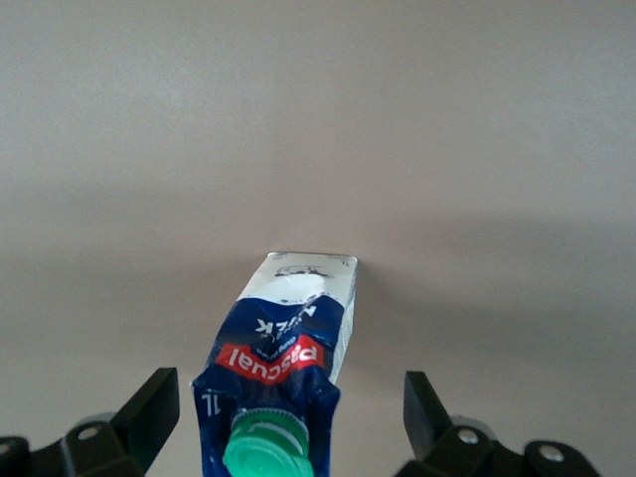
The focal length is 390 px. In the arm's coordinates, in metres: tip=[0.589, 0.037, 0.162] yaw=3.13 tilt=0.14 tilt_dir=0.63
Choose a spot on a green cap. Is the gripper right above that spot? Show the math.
Green cap: at (268, 446)
Where the gripper would land: (295, 380)
Error right in the image ≈ -0.004 m
Error up in the image ≈ -0.007 m
Image right, in the arm's axes = (cos(yaw), sin(yaw)) = (cos(3.13), sin(3.13)) = (-1.000, 0.012)
Image up, in the arm's axes = (-sin(yaw), cos(yaw)) = (-0.012, -1.000)
Move = error right · image right + error up · image up = -0.004 · (-1.000, 0.012) + (-0.007) · (-0.012, -1.000) = (0.004, 0.007) m
Target = tip + move = (0.589, 0.037) + (0.004, 0.007) = (0.593, 0.044) m
Length of the move = √(0.004² + 0.007²) = 0.008 m
Lined up (within 0.02 m)? 0.008 < 0.02, so yes
